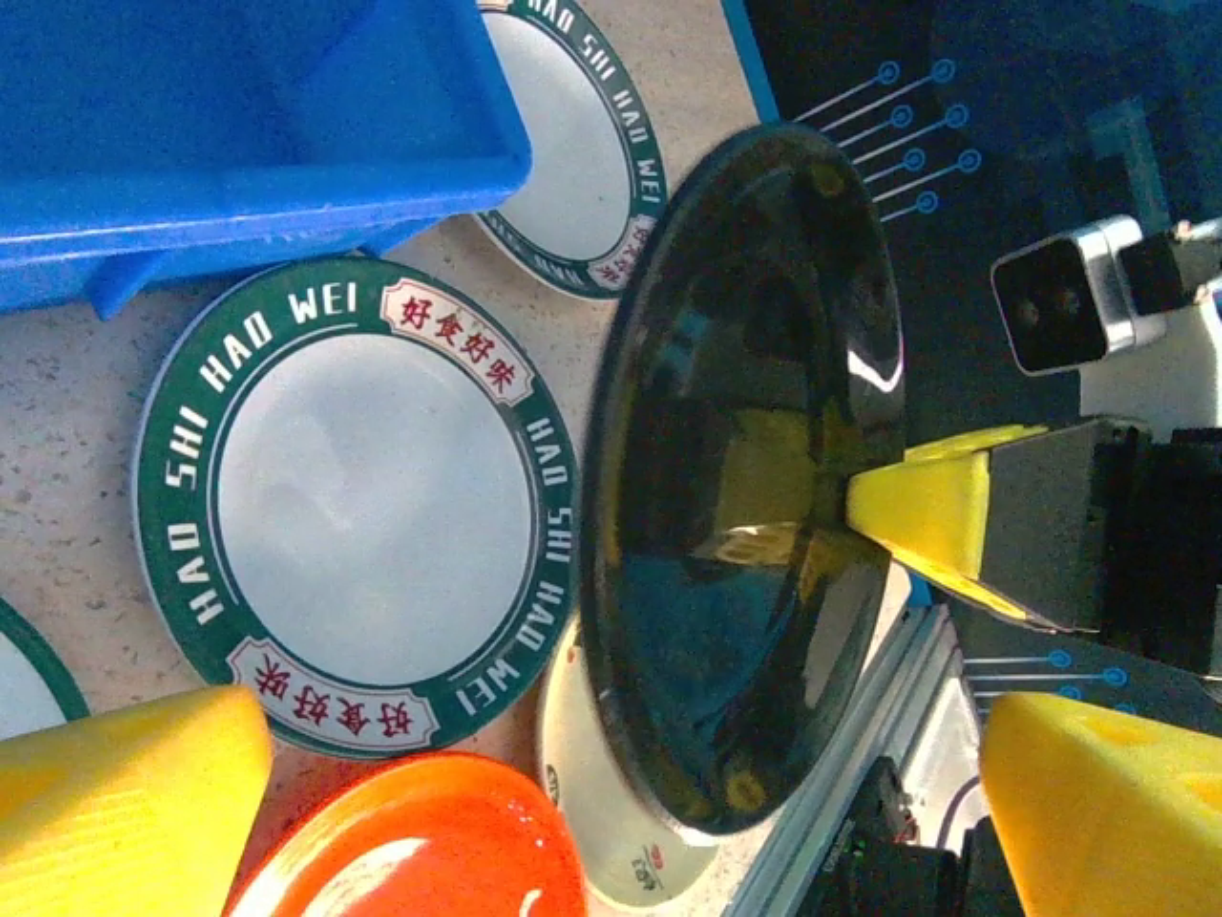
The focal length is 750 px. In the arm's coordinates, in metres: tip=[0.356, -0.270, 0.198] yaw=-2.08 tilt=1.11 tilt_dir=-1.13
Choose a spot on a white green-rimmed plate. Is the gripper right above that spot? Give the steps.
White green-rimmed plate: pixel (41, 696)
Going straight down, the gripper lands at: (136, 722)
Error right in the image ≈ -0.025 m
Error up in the image ≈ 0.006 m
Image right, in the arm's axes = (cos(yaw), sin(yaw)) = (cos(-2.08), sin(-2.08)) = (-0.487, -0.873)
Image up, in the arm's axes = (-sin(yaw), cos(yaw)) = (0.873, -0.487)
Move = error right × image right + error up × image up = -0.025 × (-0.487, -0.873) + 0.006 × (0.873, -0.487) = (0.017, 0.019) m
New position = tip + move = (0.356, -0.270) + (0.017, 0.019) = (0.373, -0.251) m
Distance to move = √(0.017² + 0.019²) = 0.025 m
Lined up (within 0.02 m)? 0.025 ≥ 0.02, so no
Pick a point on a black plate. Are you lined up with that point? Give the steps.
Black plate: pixel (753, 520)
Going straight down, the gripper lands at: (136, 722)
Error right in the image ≈ 0.077 m
Error up in the image ≈ 0.047 m
Image right, in the arm's axes = (cos(yaw), sin(yaw)) = (cos(-2.08), sin(-2.08)) = (-0.487, -0.873)
Image up, in the arm's axes = (-sin(yaw), cos(yaw)) = (0.873, -0.487)
Move = error right × image right + error up × image up = 0.077 × (-0.487, -0.873) + 0.047 × (0.873, -0.487) = (0.004, -0.090) m
New position = tip + move = (0.356, -0.270) + (0.004, -0.090) = (0.360, -0.360) m
Distance to move = √(0.004² + (-0.090)²) = 0.090 m
Lined up (within 0.02 m)? 0.090 ≥ 0.02, so no
